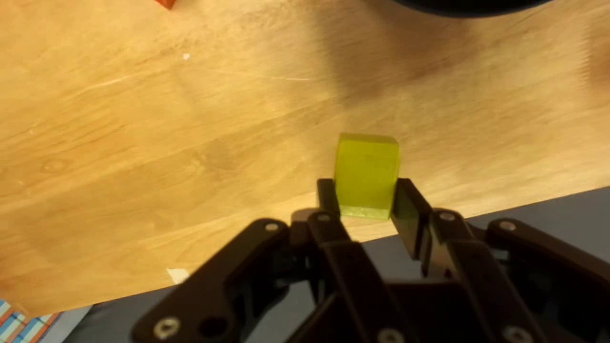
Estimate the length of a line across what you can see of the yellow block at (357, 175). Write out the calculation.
Actual span: about 2.8 cm
Edge pixels: (334, 173), (396, 179)
Apparent span = sqrt((396 - 334)^2 + (179 - 173)^2) = 62 px
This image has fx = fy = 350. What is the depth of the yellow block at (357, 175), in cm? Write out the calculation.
Distance from the camera = focal length * actual span / apparent span = 350 * 2.8 / 62 = 15.8 cm
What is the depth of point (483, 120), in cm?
26.1
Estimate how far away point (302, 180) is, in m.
0.304
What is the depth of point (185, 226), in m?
0.346
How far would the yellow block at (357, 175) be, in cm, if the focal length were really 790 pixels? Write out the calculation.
Distance from the camera = focal length * actual span / apparent span = 790 * 2.8 / 62 = 35.7 cm
